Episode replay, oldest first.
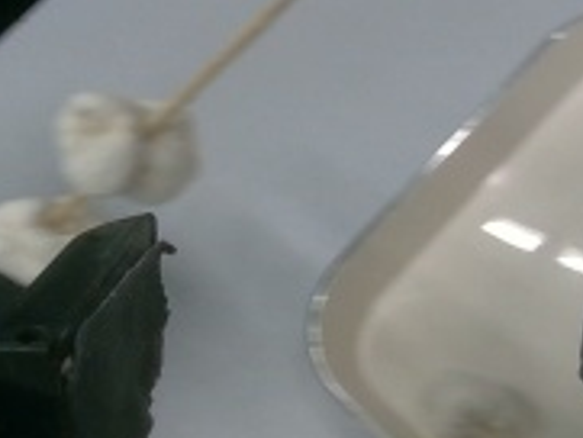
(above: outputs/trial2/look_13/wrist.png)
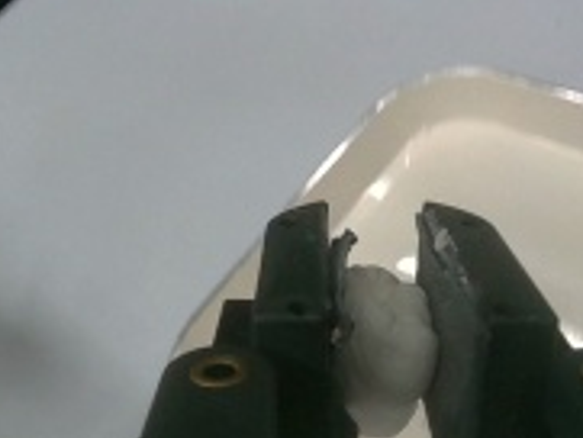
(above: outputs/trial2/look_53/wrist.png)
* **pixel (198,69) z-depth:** 33 cm
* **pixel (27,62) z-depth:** 41 cm
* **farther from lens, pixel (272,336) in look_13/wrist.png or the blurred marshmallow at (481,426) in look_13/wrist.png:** pixel (272,336) in look_13/wrist.png
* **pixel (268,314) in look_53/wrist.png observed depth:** 8 cm
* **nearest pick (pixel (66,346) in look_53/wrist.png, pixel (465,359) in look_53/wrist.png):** pixel (465,359) in look_53/wrist.png
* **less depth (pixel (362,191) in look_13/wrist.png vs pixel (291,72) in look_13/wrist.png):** pixel (362,191) in look_13/wrist.png
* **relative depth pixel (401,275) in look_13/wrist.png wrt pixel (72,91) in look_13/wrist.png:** -15 cm
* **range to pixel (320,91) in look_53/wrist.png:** 29 cm
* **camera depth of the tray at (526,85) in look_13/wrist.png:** 21 cm
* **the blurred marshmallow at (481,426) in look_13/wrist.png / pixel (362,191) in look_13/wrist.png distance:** 9 cm
